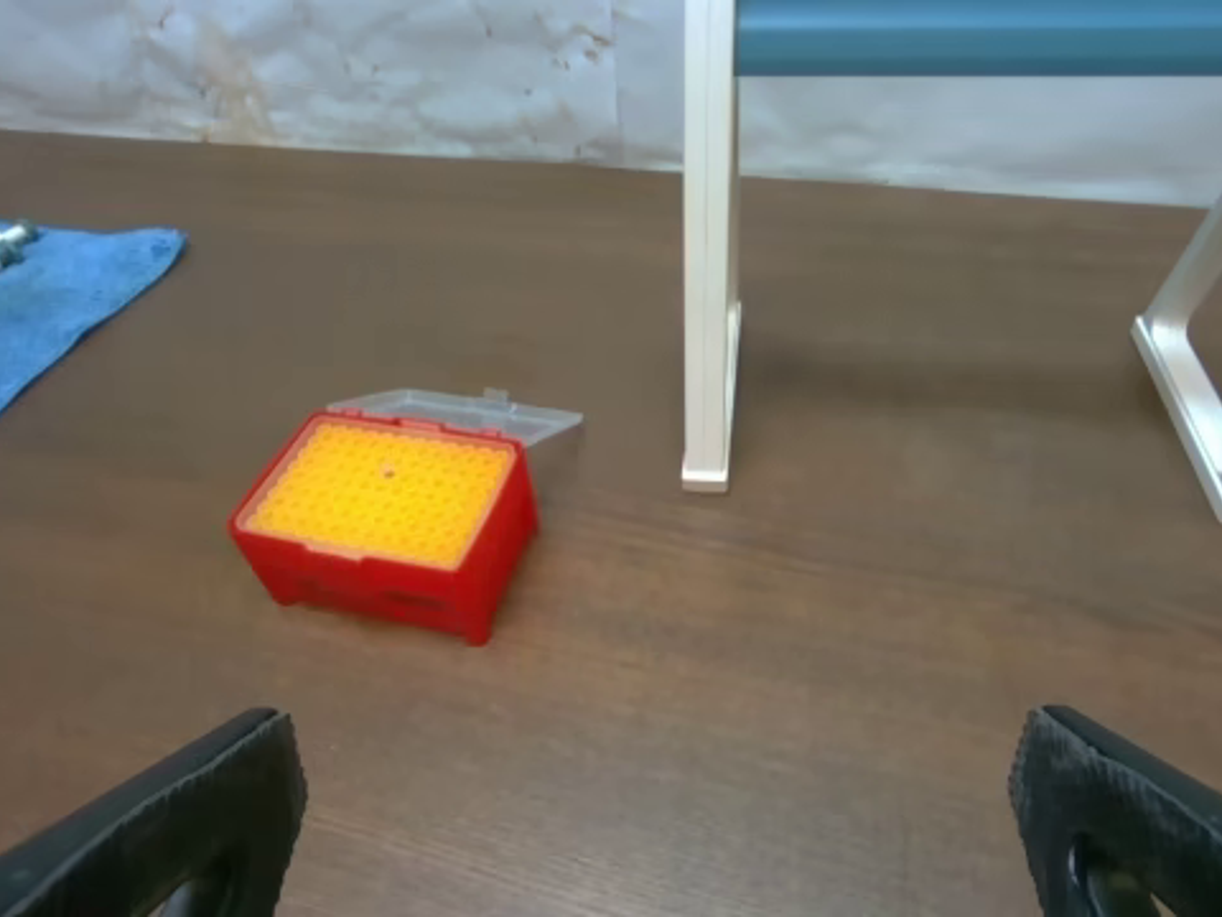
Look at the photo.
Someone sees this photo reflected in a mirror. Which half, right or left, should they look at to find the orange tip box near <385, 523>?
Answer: right
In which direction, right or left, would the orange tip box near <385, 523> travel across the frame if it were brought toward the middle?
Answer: right
